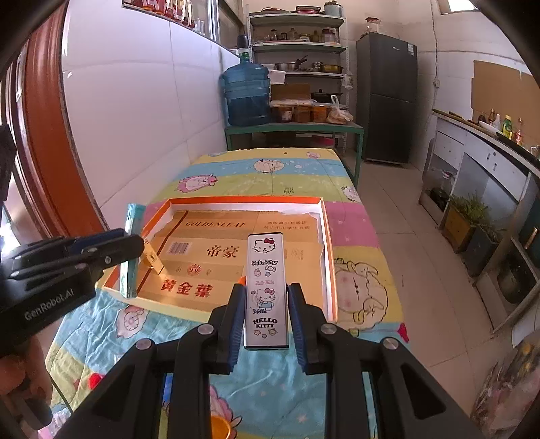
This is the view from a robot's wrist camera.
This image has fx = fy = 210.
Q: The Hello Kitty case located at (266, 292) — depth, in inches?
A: 4.8
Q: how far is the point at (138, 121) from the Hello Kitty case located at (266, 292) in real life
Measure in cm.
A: 53.4
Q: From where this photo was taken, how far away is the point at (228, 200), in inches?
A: 14.7
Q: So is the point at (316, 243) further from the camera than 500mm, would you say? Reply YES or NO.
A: NO
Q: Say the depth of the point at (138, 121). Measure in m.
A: 0.391
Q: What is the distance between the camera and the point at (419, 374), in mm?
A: 45
